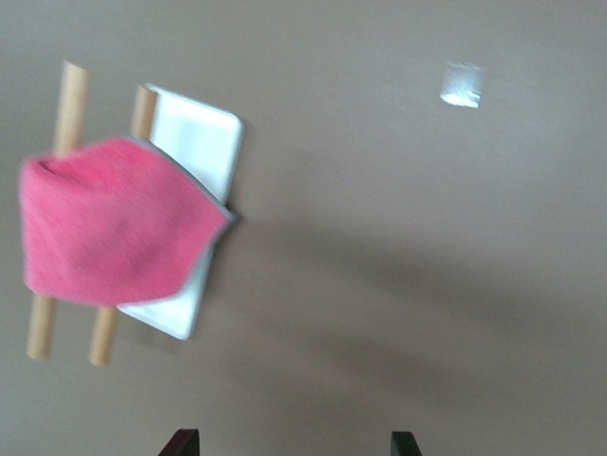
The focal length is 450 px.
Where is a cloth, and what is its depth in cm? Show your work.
Position in the image: (118, 221)
Edges: (122, 137), (131, 301)
Span in the image = sqrt((131 - 122)**2 + (301 - 137)**2) = 164 px
Physical span ~ 13.1 cm
Distance = focal length * physical span / span in the image = 450 * 13.1 / 164 = 35.9 cm
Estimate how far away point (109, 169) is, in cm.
31.8
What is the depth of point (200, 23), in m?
0.405
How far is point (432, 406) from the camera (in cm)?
42.0
